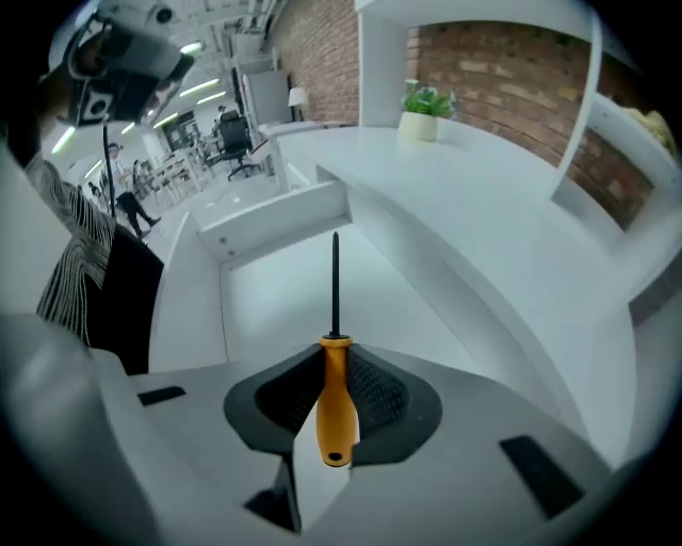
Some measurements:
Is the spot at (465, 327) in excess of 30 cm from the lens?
no
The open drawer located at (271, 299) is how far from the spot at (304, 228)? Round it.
16 cm
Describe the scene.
A gripper with dark fingers holds a tool over an open compartment in white furniture. Behind it is a bright office with chairs, desks and people. Parts of the walls are exposed brick.
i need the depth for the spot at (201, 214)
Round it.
173 cm
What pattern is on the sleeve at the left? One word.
Striped
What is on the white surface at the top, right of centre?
It is a green plant in a pale pot.
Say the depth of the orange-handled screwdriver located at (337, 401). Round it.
9 cm
